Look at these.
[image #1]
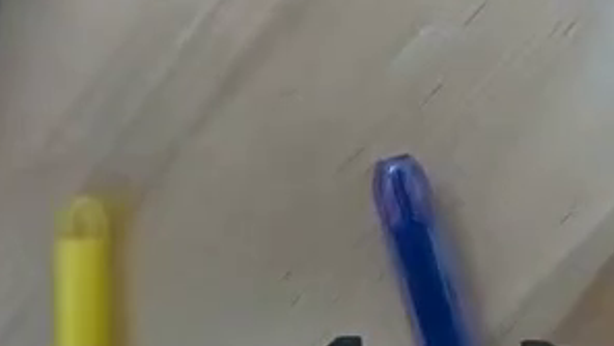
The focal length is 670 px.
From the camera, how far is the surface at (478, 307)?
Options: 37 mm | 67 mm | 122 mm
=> 122 mm
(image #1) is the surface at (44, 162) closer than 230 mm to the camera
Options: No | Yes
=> Yes
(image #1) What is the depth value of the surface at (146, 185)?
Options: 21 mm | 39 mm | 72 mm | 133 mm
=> 133 mm
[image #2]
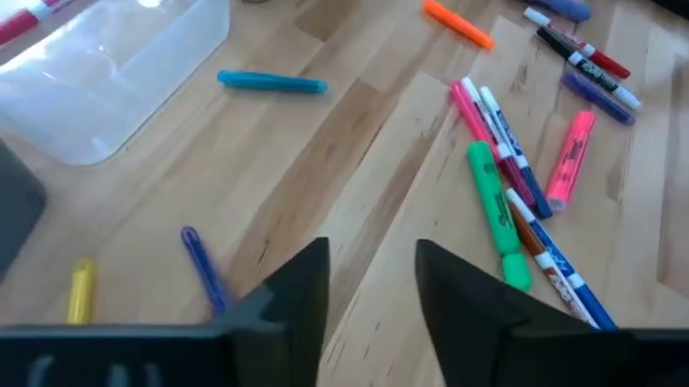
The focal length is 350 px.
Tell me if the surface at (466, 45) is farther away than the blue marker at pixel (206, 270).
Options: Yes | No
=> Yes
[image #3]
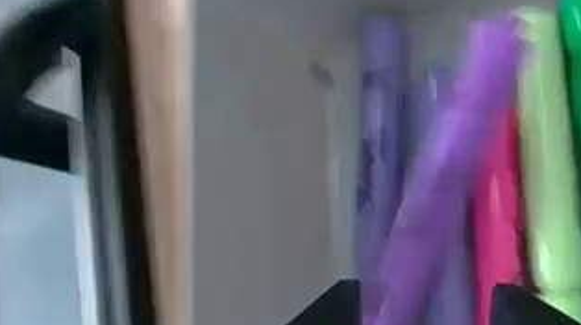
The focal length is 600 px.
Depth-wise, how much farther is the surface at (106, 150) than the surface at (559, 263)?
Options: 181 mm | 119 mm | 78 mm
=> 119 mm
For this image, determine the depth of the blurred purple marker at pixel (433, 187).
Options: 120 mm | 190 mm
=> 190 mm
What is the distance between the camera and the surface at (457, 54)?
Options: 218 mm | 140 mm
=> 218 mm
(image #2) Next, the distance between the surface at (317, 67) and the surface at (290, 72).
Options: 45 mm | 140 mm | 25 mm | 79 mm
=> 25 mm
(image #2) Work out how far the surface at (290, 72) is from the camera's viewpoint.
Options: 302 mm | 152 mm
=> 302 mm
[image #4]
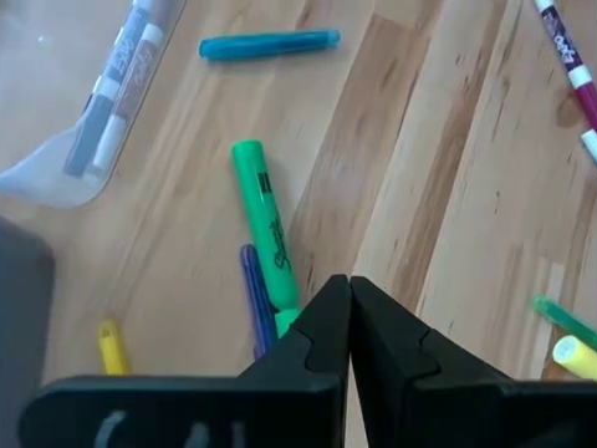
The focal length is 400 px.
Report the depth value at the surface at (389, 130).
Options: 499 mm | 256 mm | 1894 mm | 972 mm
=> 256 mm
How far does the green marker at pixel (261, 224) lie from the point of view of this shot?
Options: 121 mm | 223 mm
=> 223 mm
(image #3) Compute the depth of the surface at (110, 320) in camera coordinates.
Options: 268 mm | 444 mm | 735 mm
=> 268 mm
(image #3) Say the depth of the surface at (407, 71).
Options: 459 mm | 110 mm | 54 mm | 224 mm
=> 224 mm
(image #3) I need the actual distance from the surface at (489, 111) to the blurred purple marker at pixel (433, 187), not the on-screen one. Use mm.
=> 30 mm
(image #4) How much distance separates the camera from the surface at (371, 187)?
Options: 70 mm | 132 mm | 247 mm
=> 247 mm
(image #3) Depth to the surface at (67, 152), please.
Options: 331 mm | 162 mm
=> 331 mm
